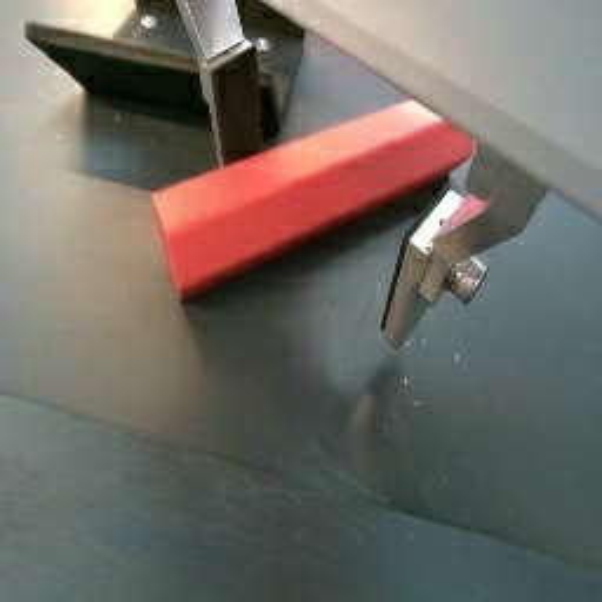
how much further is the black fixture near (165, 67) than pixel (497, 464) from the cam
[centimeters]
About 4.1 centimeters
Tell me the distance from the viewpoint to pixel (527, 527). [centimeters]
About 11.6 centimeters
How far off is pixel (17, 95) from whoever took this picture? [centimeters]
About 20.8 centimeters
Compared with pixel (379, 560), is pixel (250, 306) farther from the camera?
Yes
